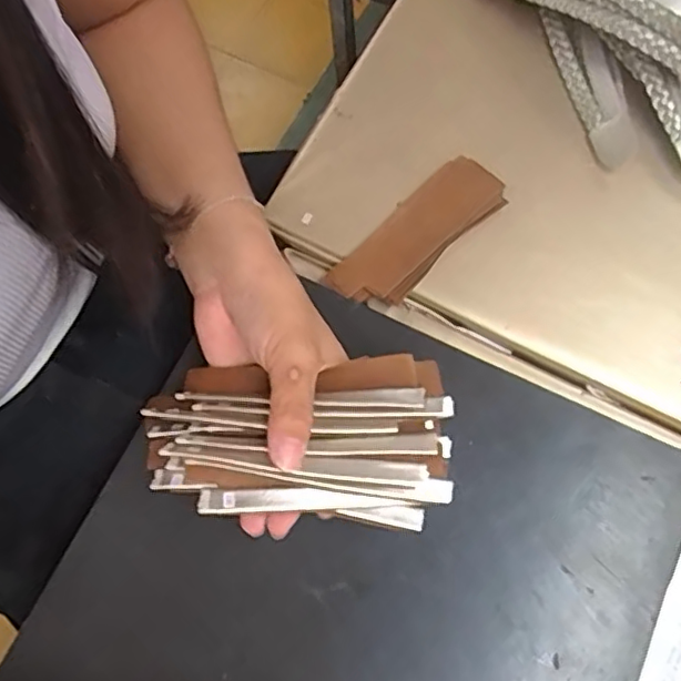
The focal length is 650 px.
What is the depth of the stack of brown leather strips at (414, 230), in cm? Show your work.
Opposite edges: (349, 298), (486, 169)
Actual size ≈ 12.4 cm
Apparent size = √((486 - 349)² + (298 - 169)²) = 188 px
Depth = focal length · actual size / apparent size = 650 · 12.4 / 188 = 42.9 cm
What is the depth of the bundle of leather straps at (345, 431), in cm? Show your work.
Opposite edges: (148, 441), (451, 441)
Actual size ≈ 15.0 cm
Apparent size = 451 - 148 = 303 px
Depth = focal length · actual size / apparent size = 650 · 15.0 / 303 = 32.2 cm
